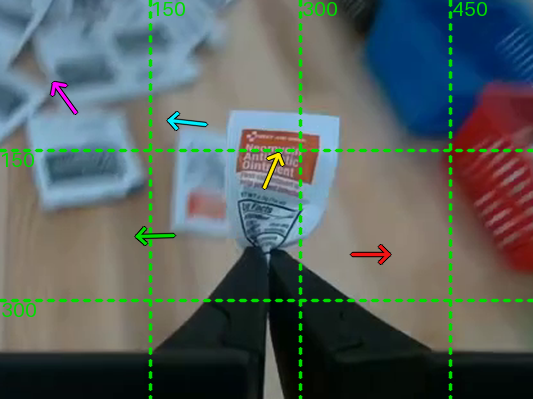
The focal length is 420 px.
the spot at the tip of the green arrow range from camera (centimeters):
19
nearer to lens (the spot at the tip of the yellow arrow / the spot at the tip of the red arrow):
spot at the tip of the yellow arrow
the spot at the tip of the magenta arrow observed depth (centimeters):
22
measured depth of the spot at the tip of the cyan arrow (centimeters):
24
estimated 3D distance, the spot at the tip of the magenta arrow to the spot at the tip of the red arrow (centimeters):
21
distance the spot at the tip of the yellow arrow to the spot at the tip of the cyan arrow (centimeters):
14
